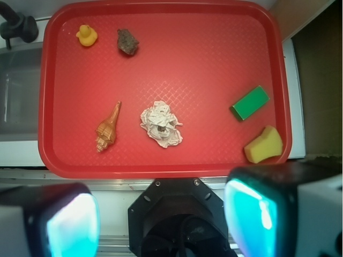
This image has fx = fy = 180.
true length of the crumpled white paper ball at pixel (160, 124) = 74 millimeters
the tray at pixel (214, 58) ↔ the rock at pixel (128, 42) distance = 147 millimeters
width (the crumpled white paper ball at pixel (160, 124)) = 52 millimeters
the green block at pixel (250, 102) width across = 32 millimeters
